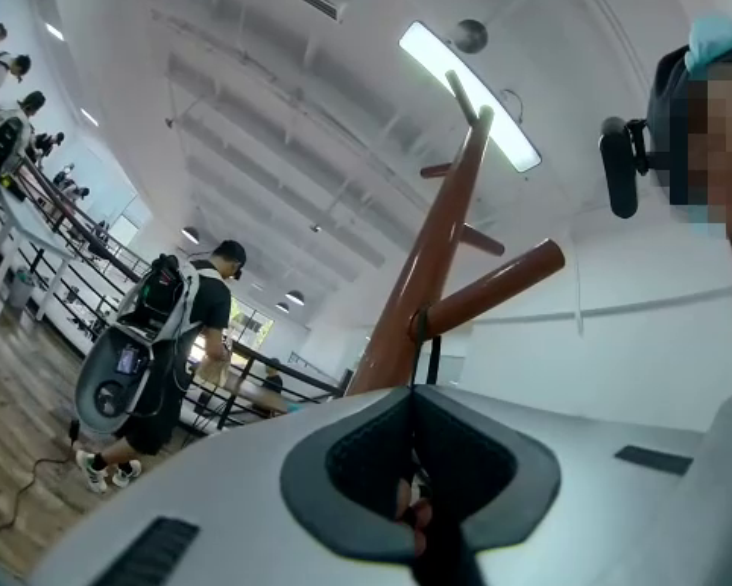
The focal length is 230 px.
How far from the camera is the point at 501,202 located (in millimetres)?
2145

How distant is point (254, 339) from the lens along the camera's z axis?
19.726 ft

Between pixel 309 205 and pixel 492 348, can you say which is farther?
pixel 309 205

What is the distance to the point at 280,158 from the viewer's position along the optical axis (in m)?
2.996

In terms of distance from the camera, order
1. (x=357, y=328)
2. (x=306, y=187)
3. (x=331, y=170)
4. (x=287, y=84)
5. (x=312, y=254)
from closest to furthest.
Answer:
(x=287, y=84) → (x=331, y=170) → (x=306, y=187) → (x=357, y=328) → (x=312, y=254)

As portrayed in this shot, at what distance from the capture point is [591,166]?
1.228m

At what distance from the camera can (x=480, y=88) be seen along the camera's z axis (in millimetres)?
947

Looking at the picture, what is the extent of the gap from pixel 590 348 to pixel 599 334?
0.119m

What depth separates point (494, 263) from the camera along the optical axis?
2.220m

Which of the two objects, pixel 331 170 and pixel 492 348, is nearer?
pixel 492 348

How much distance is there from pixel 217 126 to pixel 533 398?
5.320m

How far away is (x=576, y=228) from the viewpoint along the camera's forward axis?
4.933 feet

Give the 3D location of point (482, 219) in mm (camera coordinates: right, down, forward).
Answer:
(1333, -859, 2352)

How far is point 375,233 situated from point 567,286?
9.968 ft

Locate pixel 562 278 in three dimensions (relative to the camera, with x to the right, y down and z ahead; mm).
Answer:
(1591, -102, 1455)

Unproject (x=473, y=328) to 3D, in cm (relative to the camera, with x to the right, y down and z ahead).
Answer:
(105.2, 36.8, 210.3)

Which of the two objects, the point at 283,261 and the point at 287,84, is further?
the point at 283,261

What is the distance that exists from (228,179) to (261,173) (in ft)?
3.402

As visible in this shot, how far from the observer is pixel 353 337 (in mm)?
4161

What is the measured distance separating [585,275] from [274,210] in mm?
4994

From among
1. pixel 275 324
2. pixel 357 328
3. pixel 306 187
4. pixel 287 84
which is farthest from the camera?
pixel 275 324

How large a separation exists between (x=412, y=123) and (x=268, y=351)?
231.80 inches

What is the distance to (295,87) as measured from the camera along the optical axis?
6.320 ft
